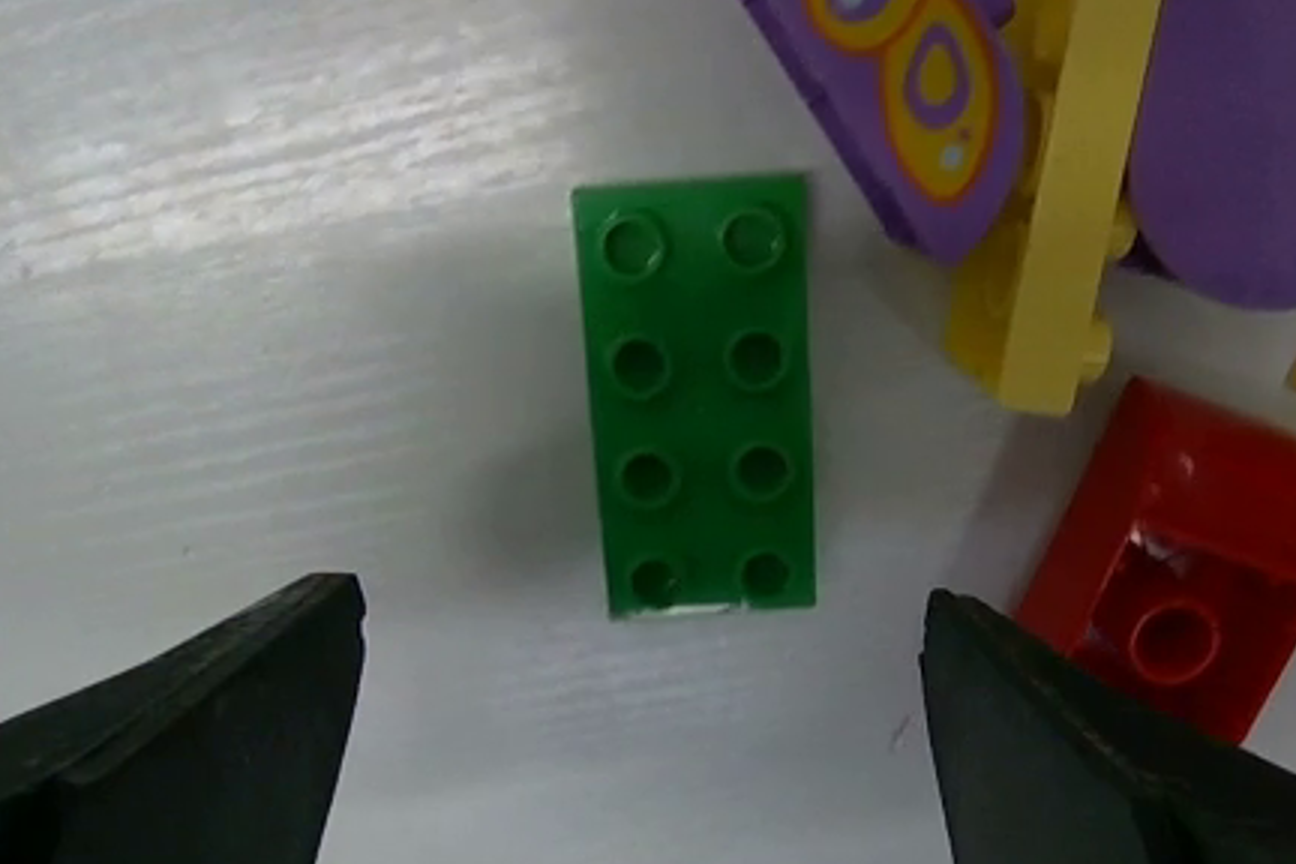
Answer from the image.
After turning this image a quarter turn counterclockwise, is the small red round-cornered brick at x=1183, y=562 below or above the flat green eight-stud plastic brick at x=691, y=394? above
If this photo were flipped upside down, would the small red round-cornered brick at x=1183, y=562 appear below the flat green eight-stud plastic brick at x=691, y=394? no
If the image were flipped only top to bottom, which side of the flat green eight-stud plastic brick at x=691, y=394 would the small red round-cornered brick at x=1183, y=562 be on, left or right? right
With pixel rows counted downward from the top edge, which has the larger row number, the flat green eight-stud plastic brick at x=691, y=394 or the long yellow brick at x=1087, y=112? the flat green eight-stud plastic brick
